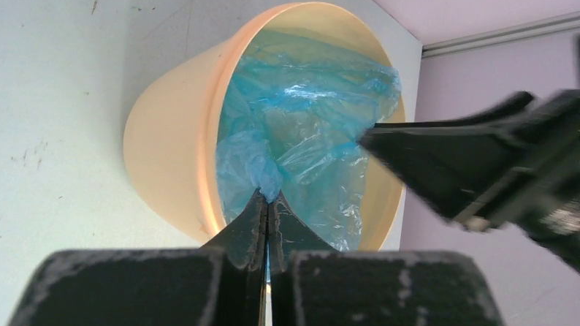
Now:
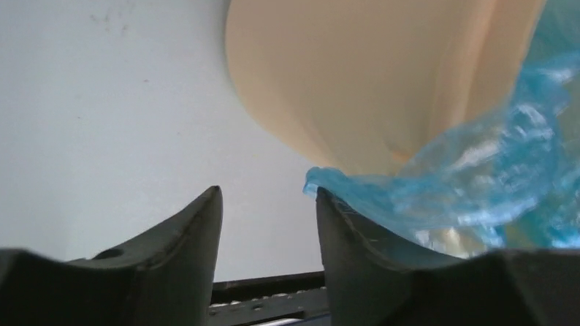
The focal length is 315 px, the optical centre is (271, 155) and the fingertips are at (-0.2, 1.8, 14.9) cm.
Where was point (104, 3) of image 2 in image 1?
[22, 146]
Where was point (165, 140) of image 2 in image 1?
[80, 241]
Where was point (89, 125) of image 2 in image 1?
[9, 240]
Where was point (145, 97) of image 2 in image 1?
[60, 210]
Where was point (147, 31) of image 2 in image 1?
[59, 160]
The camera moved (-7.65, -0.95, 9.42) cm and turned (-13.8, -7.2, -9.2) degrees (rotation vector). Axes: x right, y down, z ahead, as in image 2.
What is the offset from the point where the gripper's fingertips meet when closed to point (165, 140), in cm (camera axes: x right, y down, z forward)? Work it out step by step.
Match in image 1: (80, 241)
Lens distortion: small, but there's too little parallax to triangulate reliably
Estimated depth ≈ 29.4 cm
Right of the camera = (x - centre x) · depth / focal length = (165 - 271) · 29.4 / 315 = -9.9 cm
Down from the camera = (y - centre y) · depth / focal length = (140 - 155) · 29.4 / 315 = -1.4 cm
Offset = (right, down, depth) - fingertips = (-9.9, -1.4, 29.4) - (-0.2, 1.8, 14.9) = (-9.7, -3.2, 14.5) cm
Between the fingers? no
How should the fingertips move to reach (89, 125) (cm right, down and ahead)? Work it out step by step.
Match in image 1: (9, 240)
Lens distortion: small, but there's too little parallax to triangulate reliably
Estimated depth ≈ 25.6 cm
Right of the camera ≈ -15.0 cm
Down from the camera ≈ -2.5 cm
Offset = (right, down, depth) - fingertips = (-15.0, -2.5, 25.6) - (-0.2, 1.8, 14.9) = (-14.8, -4.3, 10.7) cm
Between the fingers? no
